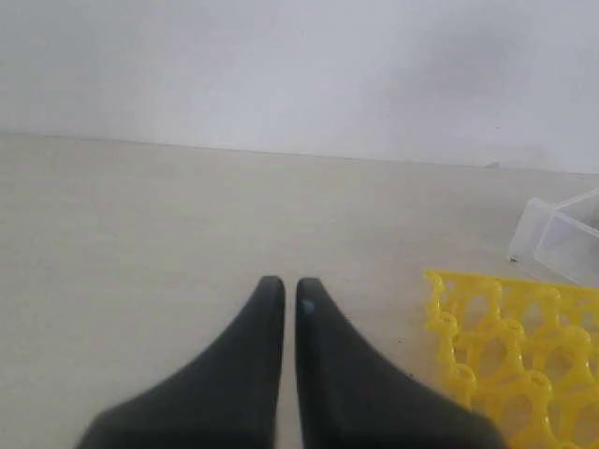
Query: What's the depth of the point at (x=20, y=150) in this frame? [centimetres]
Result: 61.9 cm
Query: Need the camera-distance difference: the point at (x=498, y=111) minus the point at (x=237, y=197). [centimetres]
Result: 12.4 cm
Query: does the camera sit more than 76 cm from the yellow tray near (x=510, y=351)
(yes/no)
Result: No
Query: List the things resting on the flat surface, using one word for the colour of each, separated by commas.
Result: yellow, white
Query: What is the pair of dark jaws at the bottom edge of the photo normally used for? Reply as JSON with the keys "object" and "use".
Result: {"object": "gripper jaws", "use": "grasping and holding things"}
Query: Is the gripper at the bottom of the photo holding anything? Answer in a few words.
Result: No, it's empty
